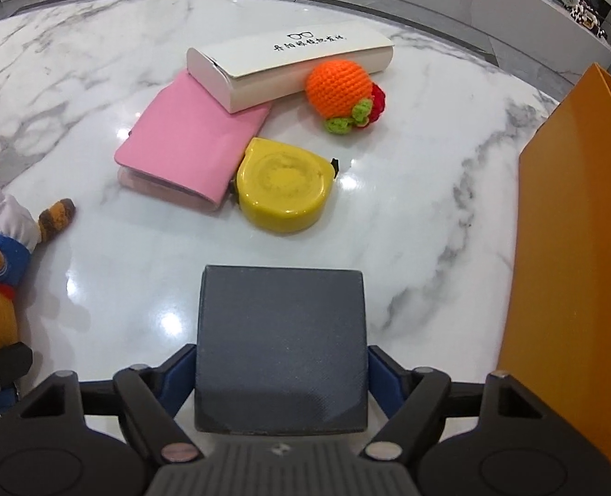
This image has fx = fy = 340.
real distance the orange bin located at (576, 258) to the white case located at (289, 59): 19.7 cm
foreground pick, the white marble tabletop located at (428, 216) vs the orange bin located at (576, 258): the orange bin
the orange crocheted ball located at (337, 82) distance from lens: 19.0 cm
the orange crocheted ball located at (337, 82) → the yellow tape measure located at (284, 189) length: 7.5 cm
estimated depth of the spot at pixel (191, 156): 18.0 cm
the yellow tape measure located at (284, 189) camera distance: 18.1 cm
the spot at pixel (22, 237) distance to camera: 14.2 cm
